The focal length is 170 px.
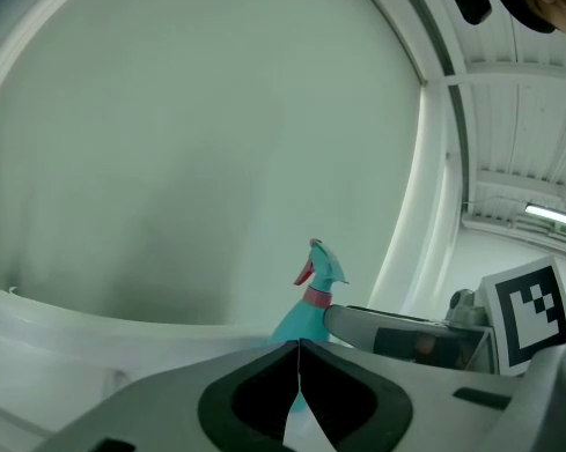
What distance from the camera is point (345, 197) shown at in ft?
2.036

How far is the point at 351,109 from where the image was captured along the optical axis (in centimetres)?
57.4

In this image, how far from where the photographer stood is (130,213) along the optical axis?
276mm

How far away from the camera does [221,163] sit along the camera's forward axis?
36.6cm

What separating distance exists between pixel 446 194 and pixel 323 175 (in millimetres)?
1403

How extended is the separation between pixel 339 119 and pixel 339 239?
0.429m

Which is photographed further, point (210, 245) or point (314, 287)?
point (210, 245)

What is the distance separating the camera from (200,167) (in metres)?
0.343

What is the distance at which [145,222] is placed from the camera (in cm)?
29.4

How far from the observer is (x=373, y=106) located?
2.139 ft

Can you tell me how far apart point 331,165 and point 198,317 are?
0.589 metres

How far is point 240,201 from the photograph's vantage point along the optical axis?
0.404m

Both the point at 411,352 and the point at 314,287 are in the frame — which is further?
the point at 314,287

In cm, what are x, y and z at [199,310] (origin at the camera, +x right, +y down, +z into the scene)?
(-20.8, 20.2, 37.5)

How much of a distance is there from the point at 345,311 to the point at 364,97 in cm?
81.8

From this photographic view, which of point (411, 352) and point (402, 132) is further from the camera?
point (402, 132)

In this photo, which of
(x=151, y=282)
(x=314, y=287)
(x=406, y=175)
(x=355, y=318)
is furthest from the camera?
(x=406, y=175)

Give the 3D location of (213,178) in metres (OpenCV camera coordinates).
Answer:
(-0.147, -0.103, 0.362)

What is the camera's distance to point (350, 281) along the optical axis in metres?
0.743

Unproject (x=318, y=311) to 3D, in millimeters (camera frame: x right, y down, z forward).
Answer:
(36, 85, 157)

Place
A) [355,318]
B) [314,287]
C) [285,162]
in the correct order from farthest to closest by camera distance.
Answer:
[285,162], [314,287], [355,318]

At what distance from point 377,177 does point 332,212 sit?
1.133 feet

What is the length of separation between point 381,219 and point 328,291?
804mm
